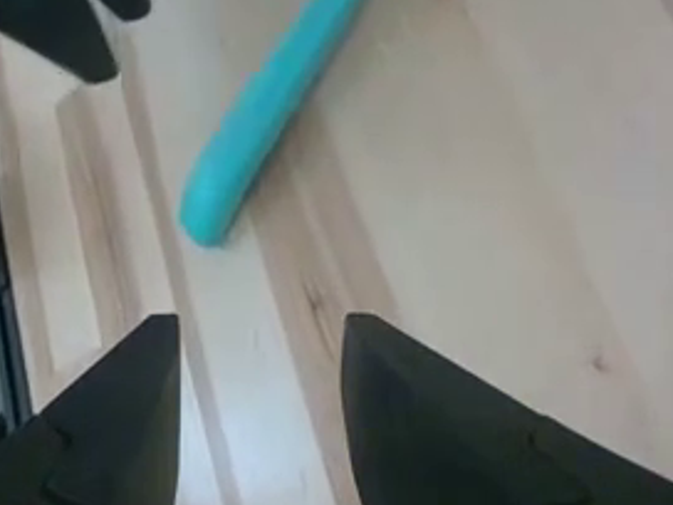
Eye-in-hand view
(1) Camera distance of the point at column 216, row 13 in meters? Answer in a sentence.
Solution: The camera is 0.275 metres from the point at column 216, row 13.
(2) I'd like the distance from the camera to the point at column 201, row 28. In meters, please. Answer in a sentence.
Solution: That's 0.279 metres.
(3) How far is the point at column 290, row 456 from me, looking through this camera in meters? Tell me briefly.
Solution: Depth: 0.243 metres.
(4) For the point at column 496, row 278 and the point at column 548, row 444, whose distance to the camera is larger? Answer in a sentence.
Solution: I'd go with the point at column 496, row 278.
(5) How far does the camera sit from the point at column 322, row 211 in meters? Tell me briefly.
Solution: 0.243 metres, roughly.
